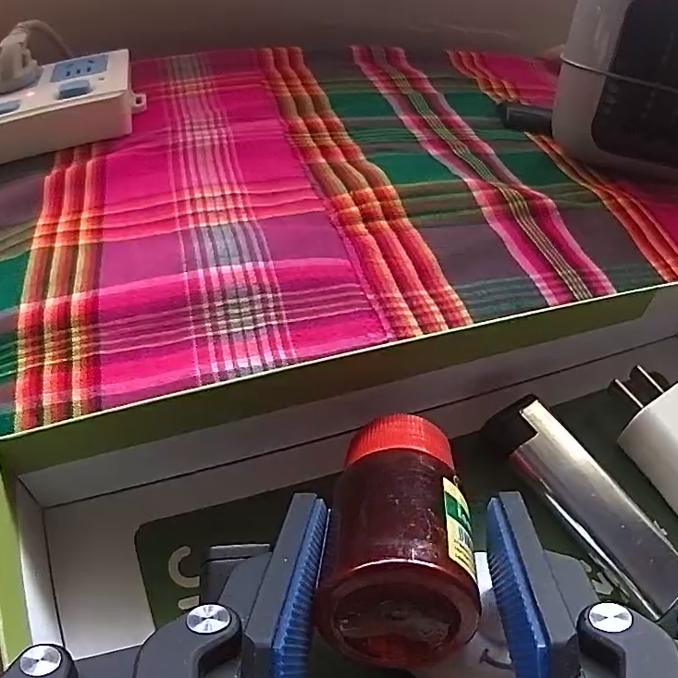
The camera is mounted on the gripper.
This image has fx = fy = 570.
Suppose a bug flipped the camera feed horizontally. Would the power strip then show up to the right or left of the red-capped jar?
A) left
B) right
Answer:
B
If this photo were flipped top to bottom, would the power strip appear to the right or left of the red-capped jar?
A) right
B) left
Answer:
B
